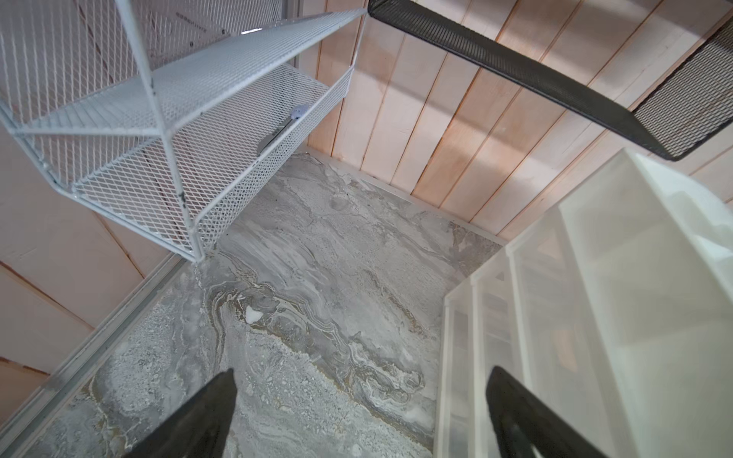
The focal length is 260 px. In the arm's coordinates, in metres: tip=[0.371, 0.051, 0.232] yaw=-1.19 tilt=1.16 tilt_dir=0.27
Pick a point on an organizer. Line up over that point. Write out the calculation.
Organizer: at (159, 108)
Where the gripper would land: (303, 427)
Error right in the picture ≈ -0.092 m
Error up in the picture ≈ 0.080 m
Picture right, in the arm's axes = (cos(yaw), sin(yaw)) = (cos(-1.19), sin(-1.19)) = (0.372, -0.928)
Picture up, in the arm's axes = (-sin(yaw), cos(yaw)) = (0.928, 0.372)
Move = error right × picture right + error up × picture up = -0.092 × (0.372, -0.928) + 0.080 × (0.928, 0.372) = (0.040, 0.115) m
Goal = tip + move = (0.371, 0.051) + (0.040, 0.115) = (0.411, 0.166) m
Length of the move = √(0.040² + 0.115²) = 0.122 m
Lined up before moving (within 0.02 m)? 0.122 ≥ 0.02, so no
